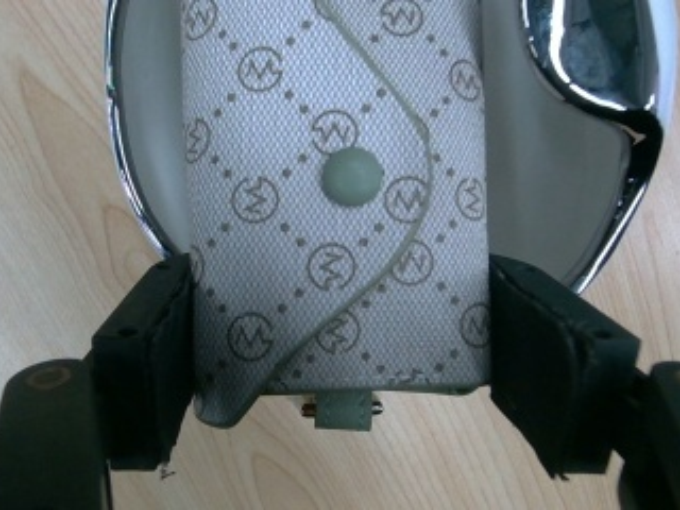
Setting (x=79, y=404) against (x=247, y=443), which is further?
(x=247, y=443)

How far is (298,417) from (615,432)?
0.516ft

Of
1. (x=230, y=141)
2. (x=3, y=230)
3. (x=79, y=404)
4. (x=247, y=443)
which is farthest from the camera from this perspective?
(x=247, y=443)

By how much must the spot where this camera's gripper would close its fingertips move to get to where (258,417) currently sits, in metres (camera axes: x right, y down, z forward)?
(-0.036, 0.067, 0.092)

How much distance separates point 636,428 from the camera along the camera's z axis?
69 mm

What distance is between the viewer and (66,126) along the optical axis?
0.548 feet

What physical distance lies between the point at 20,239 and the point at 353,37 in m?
0.156

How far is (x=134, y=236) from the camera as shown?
0.590ft

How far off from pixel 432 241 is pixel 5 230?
167 millimetres

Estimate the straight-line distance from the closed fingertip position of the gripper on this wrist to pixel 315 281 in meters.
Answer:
0.030

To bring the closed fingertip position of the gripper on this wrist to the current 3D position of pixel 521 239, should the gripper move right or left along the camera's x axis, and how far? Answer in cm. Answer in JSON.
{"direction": "right", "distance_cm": 4.7}

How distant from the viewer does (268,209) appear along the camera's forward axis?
82 millimetres

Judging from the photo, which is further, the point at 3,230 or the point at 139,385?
the point at 3,230

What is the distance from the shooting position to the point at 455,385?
3.45 inches

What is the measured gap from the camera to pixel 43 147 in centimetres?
16.6

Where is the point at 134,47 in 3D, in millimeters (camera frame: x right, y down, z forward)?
(-51, -51, 110)

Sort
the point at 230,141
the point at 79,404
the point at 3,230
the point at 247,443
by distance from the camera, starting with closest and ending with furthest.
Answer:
the point at 79,404 < the point at 230,141 < the point at 3,230 < the point at 247,443

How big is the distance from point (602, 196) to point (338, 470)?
0.171 metres

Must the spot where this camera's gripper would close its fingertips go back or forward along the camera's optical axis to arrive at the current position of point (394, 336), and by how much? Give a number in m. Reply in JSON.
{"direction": "back", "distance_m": 0.028}

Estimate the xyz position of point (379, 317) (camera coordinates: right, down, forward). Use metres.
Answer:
(0.007, 0.011, 0.084)

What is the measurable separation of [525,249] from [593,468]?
0.053 m

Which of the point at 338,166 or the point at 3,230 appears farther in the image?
the point at 3,230

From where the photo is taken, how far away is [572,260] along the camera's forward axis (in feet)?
0.369

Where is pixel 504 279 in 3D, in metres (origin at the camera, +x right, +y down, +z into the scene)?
(0.030, 0.004, 0.088)

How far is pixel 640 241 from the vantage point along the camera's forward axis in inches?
9.67

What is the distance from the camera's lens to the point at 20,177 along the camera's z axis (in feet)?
0.542

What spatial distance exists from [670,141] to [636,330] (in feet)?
0.317
